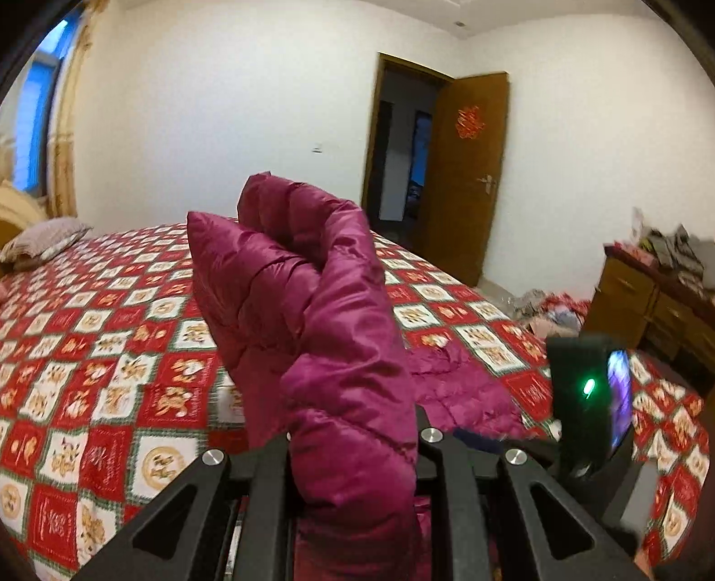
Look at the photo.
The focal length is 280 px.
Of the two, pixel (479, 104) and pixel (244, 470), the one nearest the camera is pixel (244, 470).
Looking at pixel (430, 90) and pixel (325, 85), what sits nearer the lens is pixel (325, 85).
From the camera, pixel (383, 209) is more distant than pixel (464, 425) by 4.05 metres.
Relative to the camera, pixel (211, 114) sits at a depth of 1.59 metres.
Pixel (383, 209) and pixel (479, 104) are 2.51 metres apart.
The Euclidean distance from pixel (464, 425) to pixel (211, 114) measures 2.34 metres.
